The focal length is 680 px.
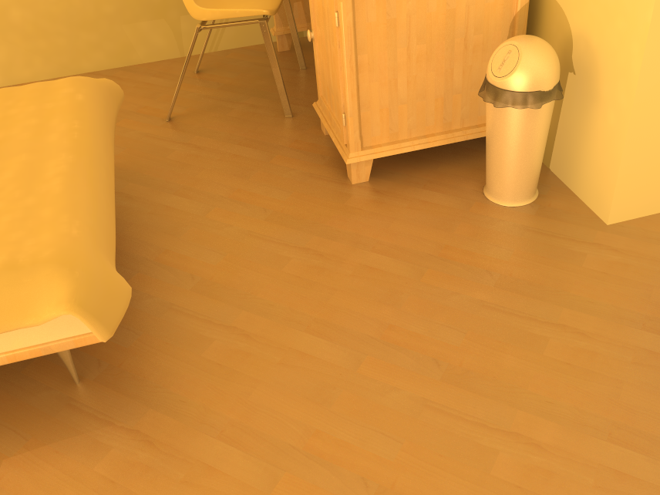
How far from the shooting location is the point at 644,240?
2.06m

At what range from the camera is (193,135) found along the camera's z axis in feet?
9.24

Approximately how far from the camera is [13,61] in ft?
10.9

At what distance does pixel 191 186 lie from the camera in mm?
2502

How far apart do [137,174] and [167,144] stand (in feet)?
0.76

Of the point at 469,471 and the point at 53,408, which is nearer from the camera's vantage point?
the point at 469,471

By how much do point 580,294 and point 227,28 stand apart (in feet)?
7.72

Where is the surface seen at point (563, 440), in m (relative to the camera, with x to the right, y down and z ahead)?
(0.52, 0.43, 1.52)

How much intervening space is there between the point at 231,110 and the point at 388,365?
163 centimetres

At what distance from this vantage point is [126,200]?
96.7 inches

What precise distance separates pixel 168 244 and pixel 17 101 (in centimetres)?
64

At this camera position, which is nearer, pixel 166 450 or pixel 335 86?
pixel 166 450

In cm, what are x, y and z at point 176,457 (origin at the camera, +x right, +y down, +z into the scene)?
(-35, 48, 157)

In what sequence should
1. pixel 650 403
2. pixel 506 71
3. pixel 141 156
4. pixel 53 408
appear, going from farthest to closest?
pixel 141 156 > pixel 506 71 > pixel 53 408 > pixel 650 403

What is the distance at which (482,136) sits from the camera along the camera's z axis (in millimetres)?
2425

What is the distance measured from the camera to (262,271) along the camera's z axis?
208 centimetres

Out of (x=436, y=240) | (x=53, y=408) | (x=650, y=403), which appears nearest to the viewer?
(x=650, y=403)

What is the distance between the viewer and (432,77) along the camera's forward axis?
2.29 meters

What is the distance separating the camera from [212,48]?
3521mm

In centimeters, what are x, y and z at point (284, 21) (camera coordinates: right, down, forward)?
(-22, -111, 336)

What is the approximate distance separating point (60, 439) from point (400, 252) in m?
1.07

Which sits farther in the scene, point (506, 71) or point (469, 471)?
point (506, 71)

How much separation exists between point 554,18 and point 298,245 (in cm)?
109
